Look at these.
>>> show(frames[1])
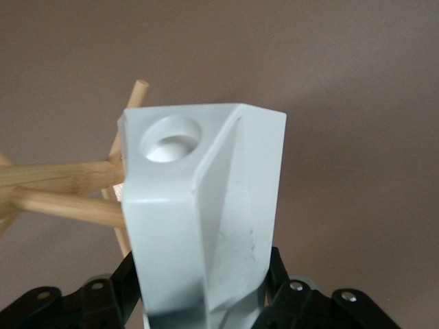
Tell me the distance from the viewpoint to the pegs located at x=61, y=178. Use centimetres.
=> 15.3
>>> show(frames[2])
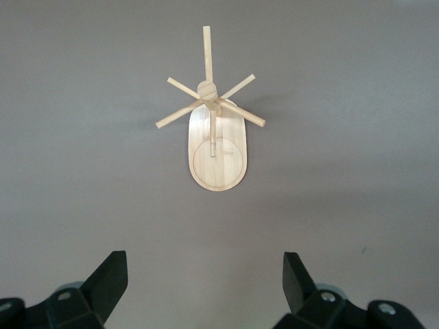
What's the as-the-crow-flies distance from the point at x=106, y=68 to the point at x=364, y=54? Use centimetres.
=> 59.9
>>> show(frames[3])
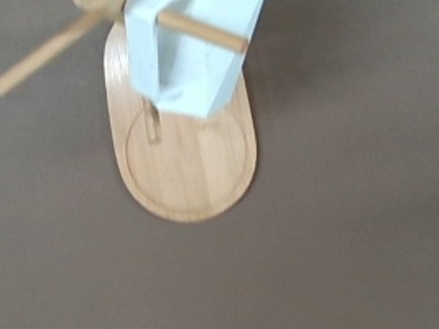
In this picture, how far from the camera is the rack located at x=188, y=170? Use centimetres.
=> 62.3
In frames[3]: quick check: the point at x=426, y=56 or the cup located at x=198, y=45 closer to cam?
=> cup located at x=198, y=45
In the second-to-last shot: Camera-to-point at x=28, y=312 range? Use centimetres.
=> 10.2
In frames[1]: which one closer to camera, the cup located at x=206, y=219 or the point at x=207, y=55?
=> cup located at x=206, y=219
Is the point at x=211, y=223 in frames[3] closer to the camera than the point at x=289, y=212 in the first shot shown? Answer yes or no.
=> no
